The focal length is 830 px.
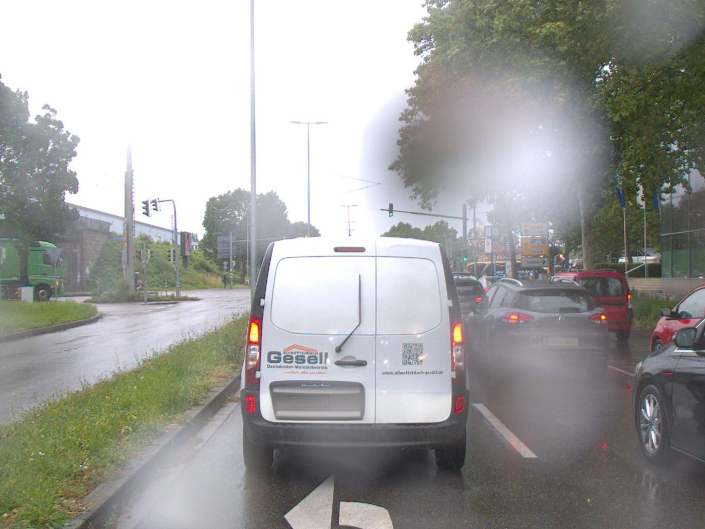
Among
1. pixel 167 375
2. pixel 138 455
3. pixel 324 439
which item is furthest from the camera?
pixel 167 375

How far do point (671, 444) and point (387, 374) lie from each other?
8.01 feet

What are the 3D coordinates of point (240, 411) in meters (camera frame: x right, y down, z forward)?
(-0.80, 1.00, 5.97)

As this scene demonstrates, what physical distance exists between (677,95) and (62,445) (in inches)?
727

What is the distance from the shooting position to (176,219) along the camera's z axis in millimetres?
54761

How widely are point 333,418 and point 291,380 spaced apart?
398 mm

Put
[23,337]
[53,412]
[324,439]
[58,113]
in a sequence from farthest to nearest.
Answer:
[58,113] > [23,337] > [53,412] > [324,439]

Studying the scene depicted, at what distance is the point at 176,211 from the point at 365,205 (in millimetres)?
50238

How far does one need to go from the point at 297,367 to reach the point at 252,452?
65 centimetres

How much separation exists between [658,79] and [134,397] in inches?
697

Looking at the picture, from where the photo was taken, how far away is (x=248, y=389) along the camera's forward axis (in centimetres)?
599

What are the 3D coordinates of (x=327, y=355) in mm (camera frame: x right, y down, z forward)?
(-177, 618, 5960)

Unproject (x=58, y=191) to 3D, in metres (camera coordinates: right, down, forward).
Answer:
(-11.24, -2.63, 32.11)

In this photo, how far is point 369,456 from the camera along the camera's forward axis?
19.5 feet

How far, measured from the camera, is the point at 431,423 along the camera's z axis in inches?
236

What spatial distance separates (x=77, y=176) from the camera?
31517 mm

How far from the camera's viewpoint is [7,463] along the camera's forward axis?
5664 millimetres

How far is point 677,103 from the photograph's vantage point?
2371 centimetres

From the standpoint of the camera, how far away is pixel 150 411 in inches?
282

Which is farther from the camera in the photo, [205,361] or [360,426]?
[205,361]

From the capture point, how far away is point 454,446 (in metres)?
5.92

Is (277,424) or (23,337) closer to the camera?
(277,424)

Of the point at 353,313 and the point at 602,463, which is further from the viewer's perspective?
the point at 602,463
